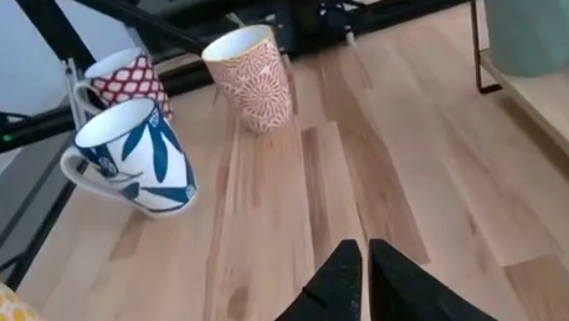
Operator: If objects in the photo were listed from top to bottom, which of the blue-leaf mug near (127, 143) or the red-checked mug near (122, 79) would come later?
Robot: the blue-leaf mug
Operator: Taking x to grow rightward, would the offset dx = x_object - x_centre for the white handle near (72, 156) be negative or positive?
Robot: negative
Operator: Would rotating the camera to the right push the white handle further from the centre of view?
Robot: yes
